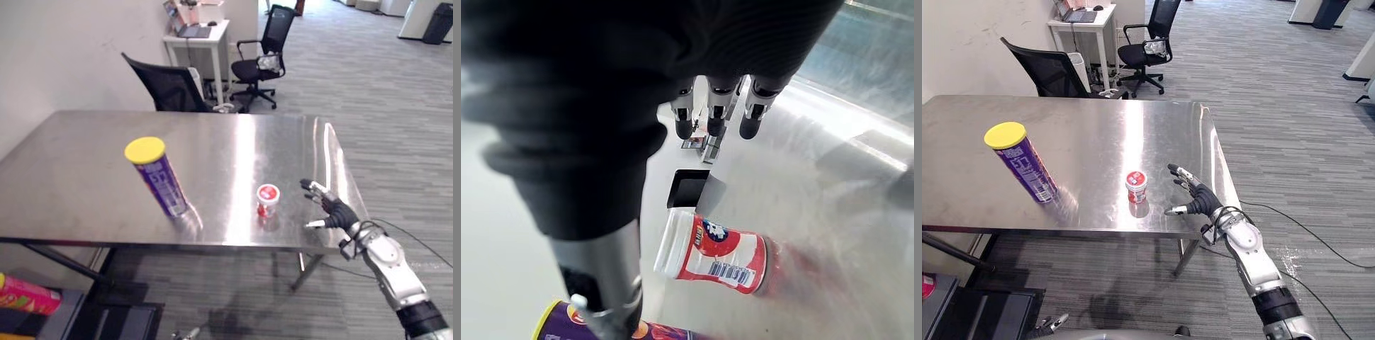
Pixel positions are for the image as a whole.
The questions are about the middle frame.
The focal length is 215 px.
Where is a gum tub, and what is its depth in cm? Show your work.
Location: (715, 256)
Edge pixels: (706, 280), (722, 226)
Apparent size = √((722 − 706)² + (280 − 226)²) = 56 px
Real size ≈ 5.5 cm
Depth = focal length × real size ÷ apparent size = 215 × 5.5 ÷ 56 = 21.1 cm
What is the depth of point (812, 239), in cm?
19.3
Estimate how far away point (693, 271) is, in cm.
19.8
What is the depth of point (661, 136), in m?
0.06
